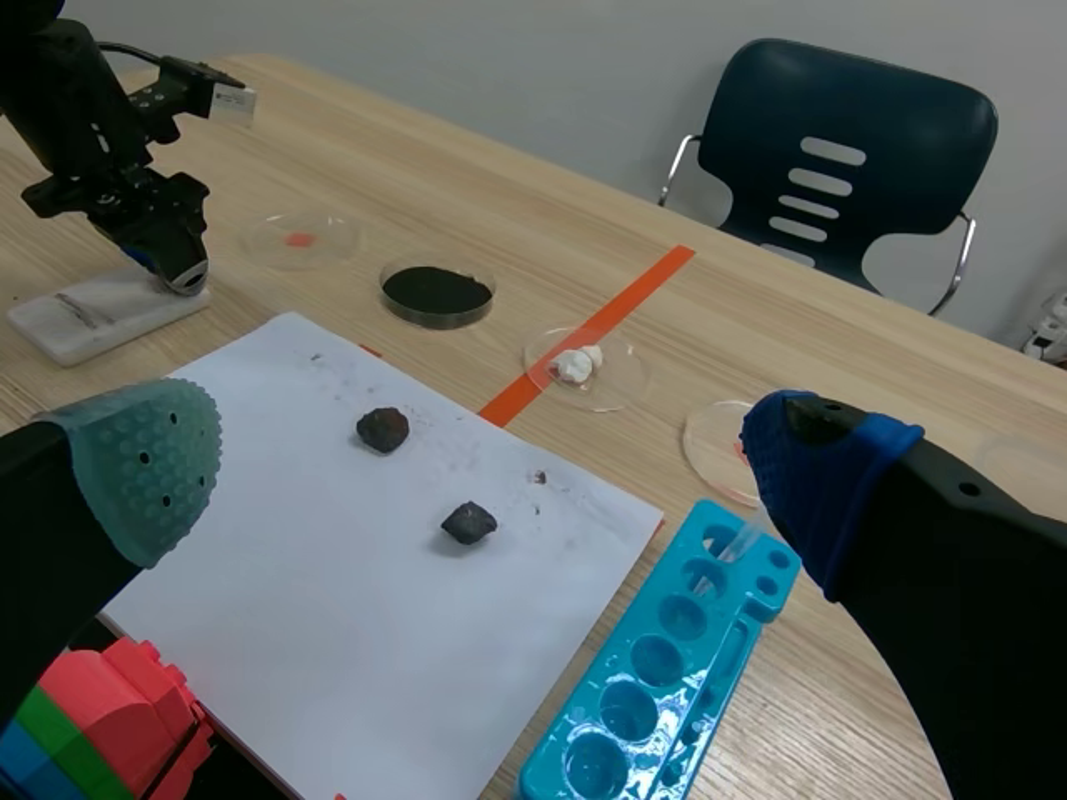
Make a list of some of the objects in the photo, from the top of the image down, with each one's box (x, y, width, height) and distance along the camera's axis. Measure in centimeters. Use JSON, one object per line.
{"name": "dark blue chair", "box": [659, 40, 338, 273], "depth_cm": 112.5}
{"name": "clear petri dish", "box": [243, 210, 115, 60], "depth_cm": 54.3}
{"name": "red plastic block", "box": [285, 232, 32, 16], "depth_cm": 54.0}
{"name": "orange tape strip", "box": [480, 245, 215, 182], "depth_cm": 42.8}
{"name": "clear petri dish", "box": [380, 253, 117, 77], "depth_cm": 50.8}
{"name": "white rectangular device", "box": [8, 265, 202, 102], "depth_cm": 40.8}
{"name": "white paper sheet", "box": [107, 315, 555, 485], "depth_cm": 32.1}
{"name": "clear petri dish", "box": [523, 325, 127, 87], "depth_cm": 46.7}
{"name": "white rock", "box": [550, 350, 44, 35], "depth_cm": 45.1}
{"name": "clear petri dish", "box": [682, 400, 77, 108], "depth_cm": 43.3}
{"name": "dark rock", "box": [355, 408, 55, 47], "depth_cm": 37.8}
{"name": "blue plastic tube rack", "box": [517, 500, 283, 300], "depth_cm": 22.5}
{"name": "dark rock", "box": [442, 502, 55, 43], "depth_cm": 33.5}

